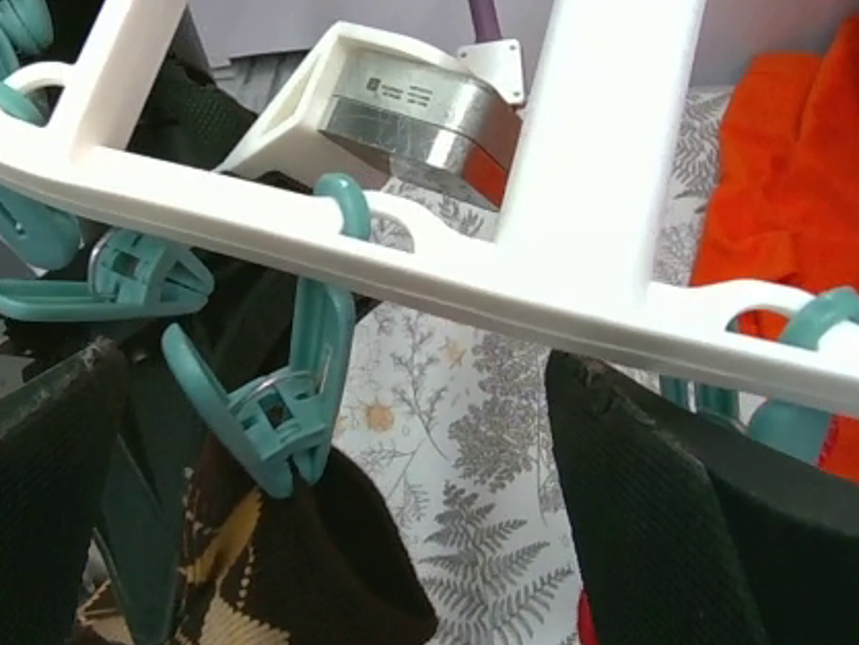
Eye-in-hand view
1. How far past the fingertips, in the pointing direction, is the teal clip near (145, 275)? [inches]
1.9 inches
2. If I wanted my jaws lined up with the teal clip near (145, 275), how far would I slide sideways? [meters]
left by 0.049 meters
